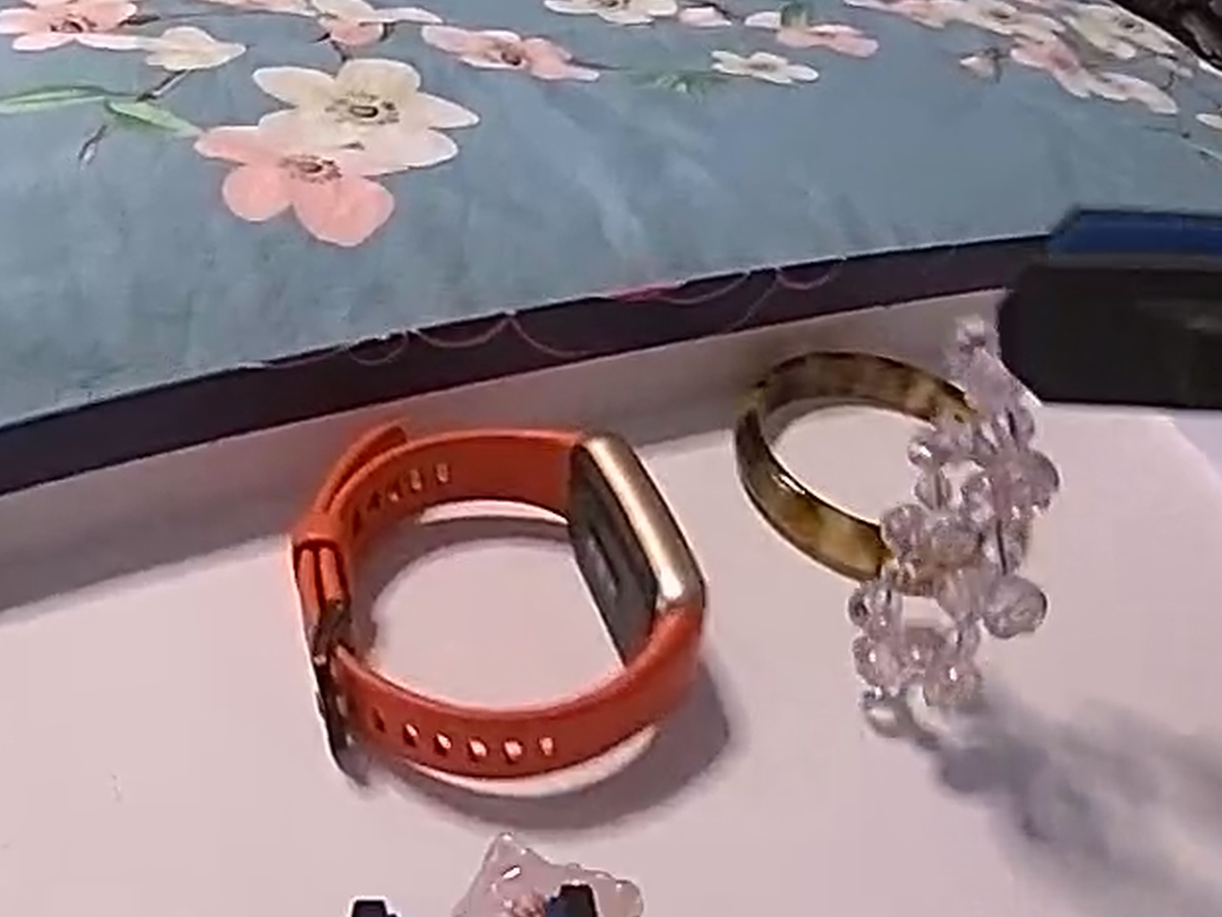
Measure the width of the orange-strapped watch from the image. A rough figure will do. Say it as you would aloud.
six centimetres
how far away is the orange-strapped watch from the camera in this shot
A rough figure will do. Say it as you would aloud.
nineteen centimetres
